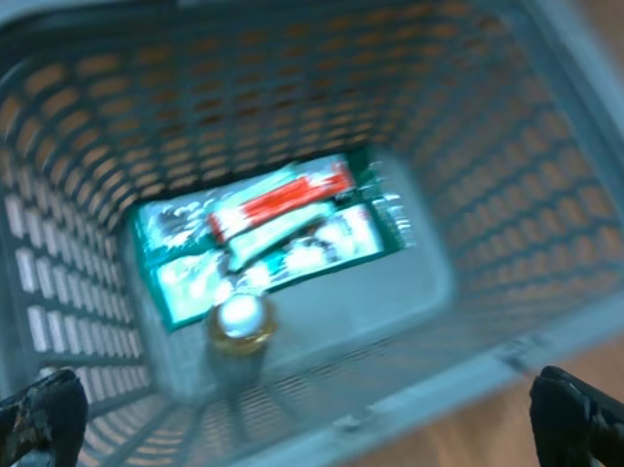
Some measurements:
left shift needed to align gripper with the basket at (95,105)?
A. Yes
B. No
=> A. Yes
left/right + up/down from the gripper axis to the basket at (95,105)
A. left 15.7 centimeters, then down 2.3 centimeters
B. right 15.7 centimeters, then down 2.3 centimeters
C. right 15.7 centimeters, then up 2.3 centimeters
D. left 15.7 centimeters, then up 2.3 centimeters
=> D. left 15.7 centimeters, then up 2.3 centimeters
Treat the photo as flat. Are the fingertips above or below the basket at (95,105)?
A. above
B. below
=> B. below
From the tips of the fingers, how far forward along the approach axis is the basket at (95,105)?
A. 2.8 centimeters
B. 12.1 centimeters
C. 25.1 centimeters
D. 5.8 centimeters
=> C. 25.1 centimeters
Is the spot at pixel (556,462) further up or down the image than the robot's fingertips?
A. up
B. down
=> B. down
